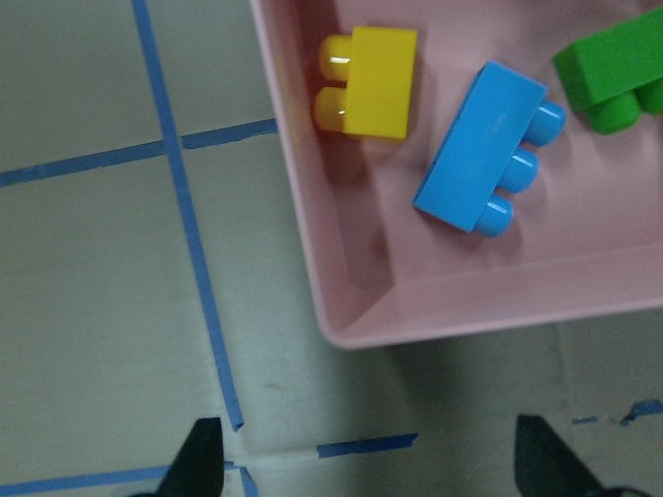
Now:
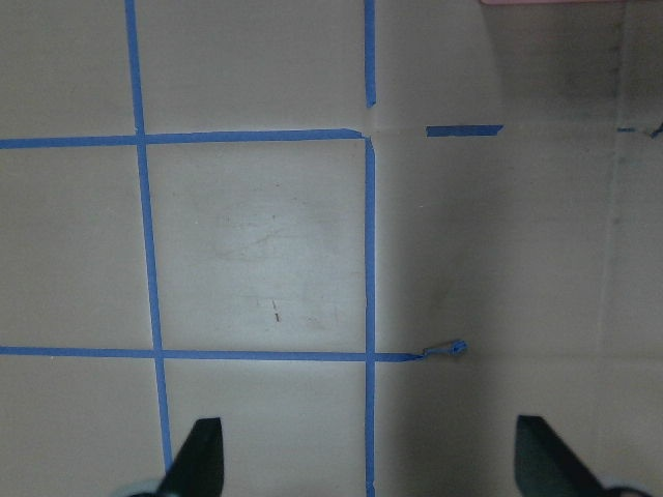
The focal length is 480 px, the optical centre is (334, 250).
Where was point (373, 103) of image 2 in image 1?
[243, 424]
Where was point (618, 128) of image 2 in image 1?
[573, 420]
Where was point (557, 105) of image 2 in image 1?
[484, 400]
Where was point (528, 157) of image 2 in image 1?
[460, 469]
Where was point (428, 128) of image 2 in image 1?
[320, 448]
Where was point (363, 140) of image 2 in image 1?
[239, 471]
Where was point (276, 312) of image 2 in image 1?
out of view
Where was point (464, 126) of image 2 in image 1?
[367, 440]
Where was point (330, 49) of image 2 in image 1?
[176, 365]
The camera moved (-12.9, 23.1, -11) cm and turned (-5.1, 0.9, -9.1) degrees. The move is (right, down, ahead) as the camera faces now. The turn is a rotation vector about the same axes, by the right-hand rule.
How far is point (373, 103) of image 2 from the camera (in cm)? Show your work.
In image 1: (243, 424)
Lens distortion: small
Without the rotation = (243, 424) rotated by (5.1, -0.9, 9.1) degrees = (215, 361)
Parallax in y = 361 - 103 = 258 px
Pixels from centre = 361 - 250 = 111 px
Depth = (focal length · move down - pixels from centre · move ahead) / parallax = (480 · 23.1 - 111 · (-11)) / 258 = (11088 - (-1221)) / 258 = 12309 / 258 = 47.7 cm
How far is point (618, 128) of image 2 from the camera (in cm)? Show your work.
In image 1: (573, 420)
Lens distortion: small
Without the rotation = (573, 420) rotated by (5.1, -0.9, 9.1) degrees = (531, 406)
Parallax in y = 406 - 128 = 278 px
Pixels from centre = 406 - 250 = 156 px
Depth = (focal length · move down - pixels from centre · move ahead) / parallax = (480 · 23.1 - 156 · (-11)) / 278 = (11088 - (-1716)) / 278 = 12804 / 278 = 46.1 cm
